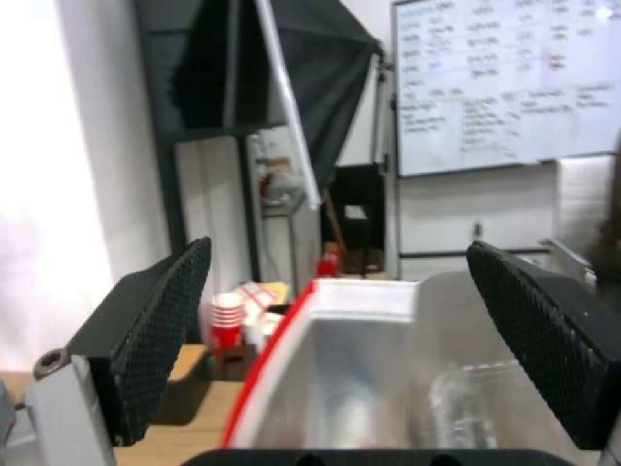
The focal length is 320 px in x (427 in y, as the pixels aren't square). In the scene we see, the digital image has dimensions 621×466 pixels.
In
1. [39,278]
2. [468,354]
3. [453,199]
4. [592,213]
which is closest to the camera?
[468,354]

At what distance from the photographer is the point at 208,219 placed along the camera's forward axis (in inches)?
42.55

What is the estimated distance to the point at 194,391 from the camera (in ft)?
2.053

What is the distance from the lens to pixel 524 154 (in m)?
2.069

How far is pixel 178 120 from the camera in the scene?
0.753 meters

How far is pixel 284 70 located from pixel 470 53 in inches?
61.06

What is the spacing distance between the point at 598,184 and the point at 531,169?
95.4cm

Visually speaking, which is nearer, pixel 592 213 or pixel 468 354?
pixel 468 354

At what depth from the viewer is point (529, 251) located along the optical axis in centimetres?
237.7

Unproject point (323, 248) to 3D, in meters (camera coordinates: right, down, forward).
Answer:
(0.121, 0.077, 2.720)

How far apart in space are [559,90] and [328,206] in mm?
1617

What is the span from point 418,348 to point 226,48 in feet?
2.815

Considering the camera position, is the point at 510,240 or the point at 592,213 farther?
the point at 510,240

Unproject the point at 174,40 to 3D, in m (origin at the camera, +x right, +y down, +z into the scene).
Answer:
(-0.321, -0.351, 0.742)

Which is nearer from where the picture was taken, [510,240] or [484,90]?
[484,90]

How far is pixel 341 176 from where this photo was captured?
251.3 cm

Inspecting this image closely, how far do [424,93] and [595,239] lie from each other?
3.712 ft

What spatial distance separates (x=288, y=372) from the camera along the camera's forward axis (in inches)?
9.65

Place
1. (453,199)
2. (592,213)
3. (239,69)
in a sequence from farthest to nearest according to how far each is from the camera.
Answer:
1. (453,199)
2. (592,213)
3. (239,69)

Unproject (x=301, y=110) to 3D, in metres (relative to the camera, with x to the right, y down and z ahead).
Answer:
(-0.027, -0.319, 1.060)

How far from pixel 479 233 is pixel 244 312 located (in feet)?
6.783

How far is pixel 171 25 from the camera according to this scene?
734mm

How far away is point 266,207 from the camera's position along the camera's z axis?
67.80 inches
